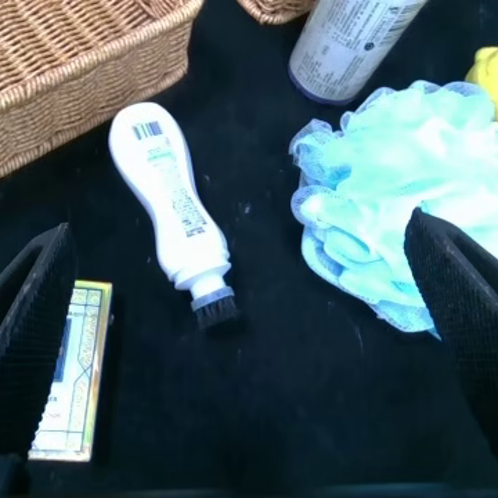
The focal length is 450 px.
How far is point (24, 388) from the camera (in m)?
0.086
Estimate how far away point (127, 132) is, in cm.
28.0
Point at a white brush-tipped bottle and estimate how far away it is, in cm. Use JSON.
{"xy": [147, 140], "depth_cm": 27.9}
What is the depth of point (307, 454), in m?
0.263
